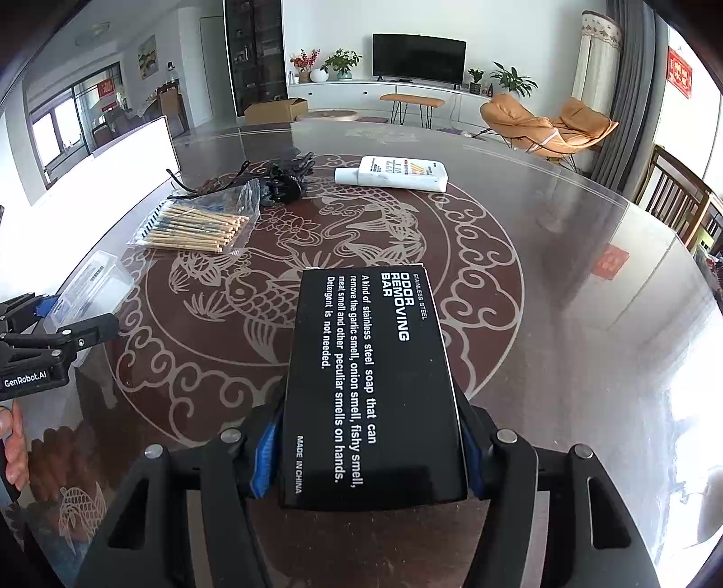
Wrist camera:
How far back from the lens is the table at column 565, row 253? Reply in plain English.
The depth is 193 mm.
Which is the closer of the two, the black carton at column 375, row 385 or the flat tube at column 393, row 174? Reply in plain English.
The black carton is nearer the lens.
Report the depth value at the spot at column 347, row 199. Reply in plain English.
It's 232 mm away.
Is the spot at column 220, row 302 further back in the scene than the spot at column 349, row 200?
no
